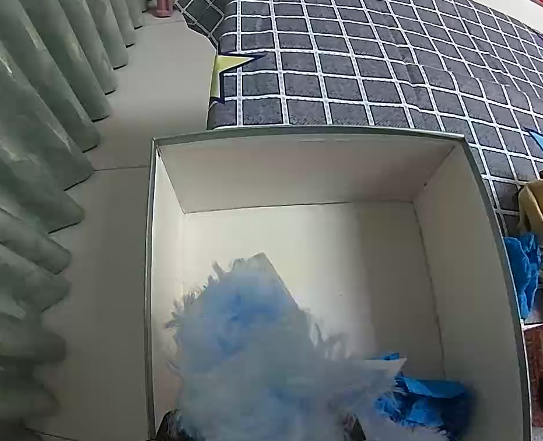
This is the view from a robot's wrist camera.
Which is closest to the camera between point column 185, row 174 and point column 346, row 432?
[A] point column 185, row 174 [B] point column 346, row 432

[B] point column 346, row 432

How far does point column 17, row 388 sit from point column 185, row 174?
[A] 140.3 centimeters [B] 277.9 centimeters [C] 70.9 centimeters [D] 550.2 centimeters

[C] 70.9 centimeters

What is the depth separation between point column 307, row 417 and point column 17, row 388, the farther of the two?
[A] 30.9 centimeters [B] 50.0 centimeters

[B] 50.0 centimeters

